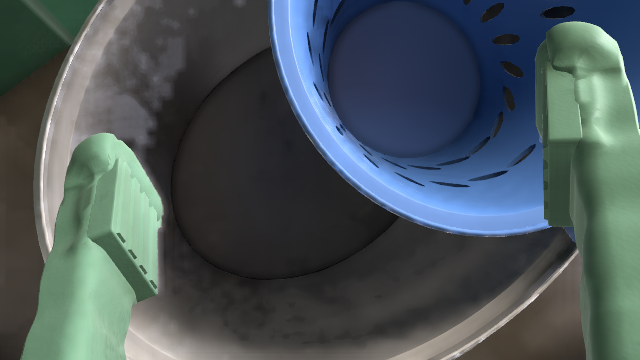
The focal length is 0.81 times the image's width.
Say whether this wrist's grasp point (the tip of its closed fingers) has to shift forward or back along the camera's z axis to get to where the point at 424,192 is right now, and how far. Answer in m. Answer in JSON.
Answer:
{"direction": "forward", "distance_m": 0.153}

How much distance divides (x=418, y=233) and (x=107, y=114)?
28.2cm

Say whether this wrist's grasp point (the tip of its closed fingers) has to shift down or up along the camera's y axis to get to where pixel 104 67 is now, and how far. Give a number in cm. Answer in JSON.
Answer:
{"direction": "up", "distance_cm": 4.7}

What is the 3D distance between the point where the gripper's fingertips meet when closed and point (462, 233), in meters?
0.143

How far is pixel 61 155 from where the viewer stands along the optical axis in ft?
0.856

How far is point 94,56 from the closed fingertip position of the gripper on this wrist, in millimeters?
183

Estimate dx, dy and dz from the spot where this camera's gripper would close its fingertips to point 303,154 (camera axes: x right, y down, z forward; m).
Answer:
(-0.019, -0.013, 0.399)

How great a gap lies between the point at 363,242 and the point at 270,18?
33.3cm

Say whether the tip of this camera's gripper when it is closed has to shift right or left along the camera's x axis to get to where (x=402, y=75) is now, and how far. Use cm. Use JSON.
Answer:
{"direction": "right", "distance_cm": 6.0}

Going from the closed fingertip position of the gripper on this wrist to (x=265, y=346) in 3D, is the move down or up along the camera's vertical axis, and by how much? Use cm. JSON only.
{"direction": "down", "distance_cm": 11.7}

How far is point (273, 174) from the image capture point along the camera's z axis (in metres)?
0.528

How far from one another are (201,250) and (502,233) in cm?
33.2

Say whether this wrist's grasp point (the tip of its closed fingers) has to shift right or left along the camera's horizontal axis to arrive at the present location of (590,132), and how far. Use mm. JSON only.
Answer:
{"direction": "right", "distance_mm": 45}

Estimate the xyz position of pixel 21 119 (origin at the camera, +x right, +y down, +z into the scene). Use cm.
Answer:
(-28.5, -5.8, 49.8)

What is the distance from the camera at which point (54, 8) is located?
43.4 cm

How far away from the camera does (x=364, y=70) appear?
389 mm

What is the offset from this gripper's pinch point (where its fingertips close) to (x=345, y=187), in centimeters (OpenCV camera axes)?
(2.4, 2.1, 40.4)

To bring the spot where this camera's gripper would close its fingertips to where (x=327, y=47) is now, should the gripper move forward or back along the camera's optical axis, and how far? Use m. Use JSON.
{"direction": "forward", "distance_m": 0.235}

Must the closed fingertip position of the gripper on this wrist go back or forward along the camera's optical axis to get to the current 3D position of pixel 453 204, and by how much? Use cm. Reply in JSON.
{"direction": "forward", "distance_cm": 14.0}

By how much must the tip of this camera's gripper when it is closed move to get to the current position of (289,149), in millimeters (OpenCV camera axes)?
(-33, -18, 397)
